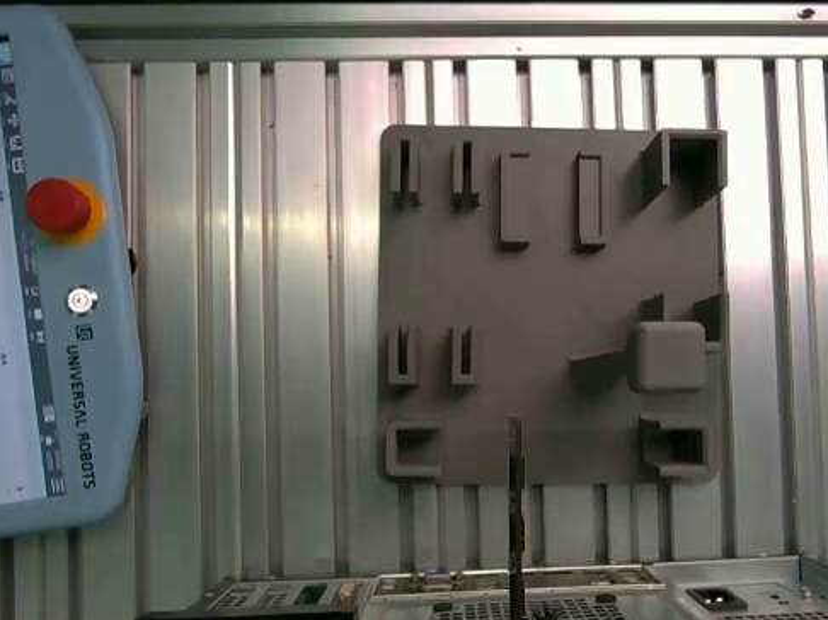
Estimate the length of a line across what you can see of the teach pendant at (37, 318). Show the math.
Actual span ≈ 29.3 cm
Opposite edges: (37, 7), (37, 532)
Span in the image = 532 − 7 = 525 px
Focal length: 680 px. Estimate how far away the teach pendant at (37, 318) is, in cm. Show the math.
Distance = focal length × actual span ÷ span in the image = 680 × 29.3 ÷ 525 = 38.0 cm
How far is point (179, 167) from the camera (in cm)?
40.7
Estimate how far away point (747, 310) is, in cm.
42.0
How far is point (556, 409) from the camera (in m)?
0.408
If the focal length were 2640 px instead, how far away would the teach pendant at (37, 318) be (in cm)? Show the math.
Distance = focal length × actual span ÷ span in the image = 2640 × 29.3 ÷ 525 = 147.3 cm
